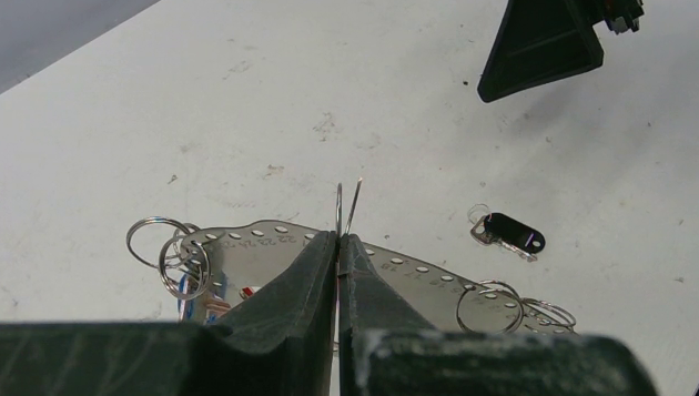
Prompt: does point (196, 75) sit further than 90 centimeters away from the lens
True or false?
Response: false

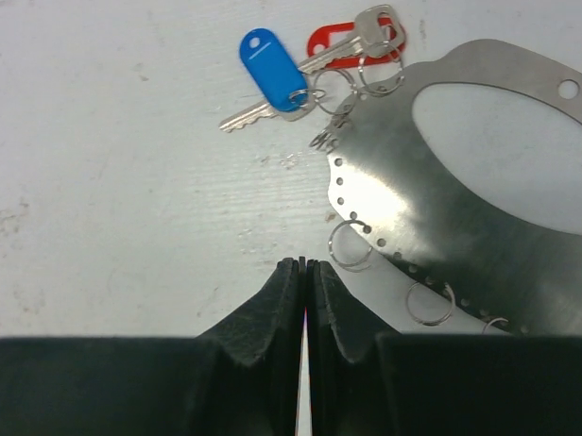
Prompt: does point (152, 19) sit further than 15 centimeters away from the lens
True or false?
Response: true

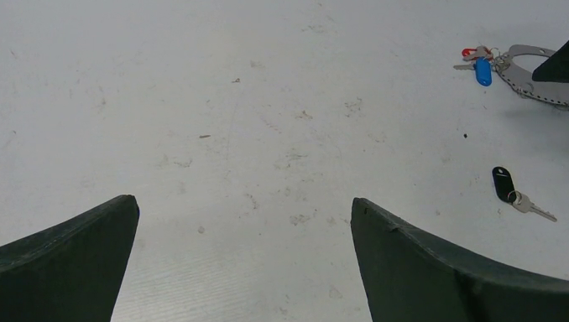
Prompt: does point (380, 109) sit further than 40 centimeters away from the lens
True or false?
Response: true

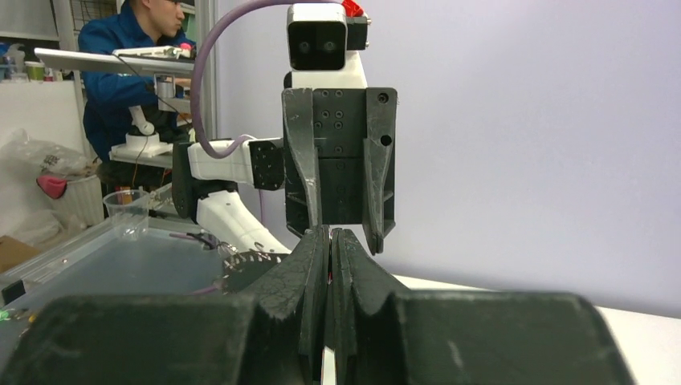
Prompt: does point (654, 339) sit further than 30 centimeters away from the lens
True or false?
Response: true

